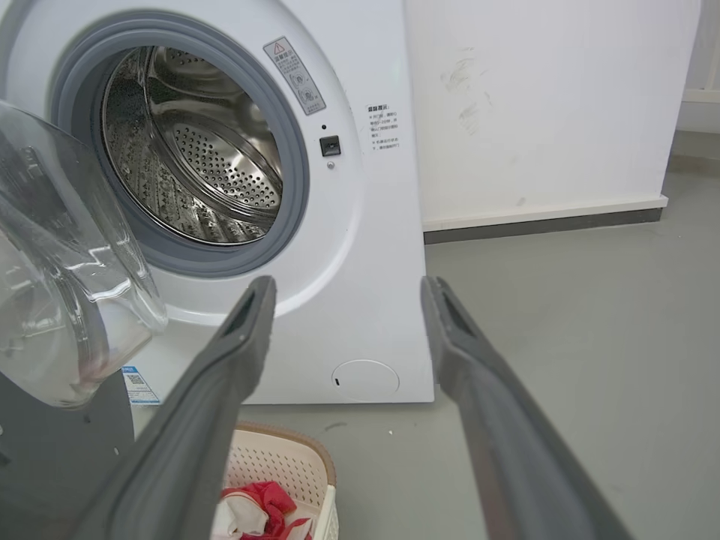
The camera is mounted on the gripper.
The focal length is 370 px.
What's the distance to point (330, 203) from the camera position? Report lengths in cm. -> 47.0
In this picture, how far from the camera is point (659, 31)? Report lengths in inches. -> 32.2
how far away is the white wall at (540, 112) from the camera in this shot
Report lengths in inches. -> 36.2
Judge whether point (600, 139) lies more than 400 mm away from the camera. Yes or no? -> Yes.
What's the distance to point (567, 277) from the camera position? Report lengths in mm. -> 920
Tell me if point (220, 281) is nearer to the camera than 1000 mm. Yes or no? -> Yes.
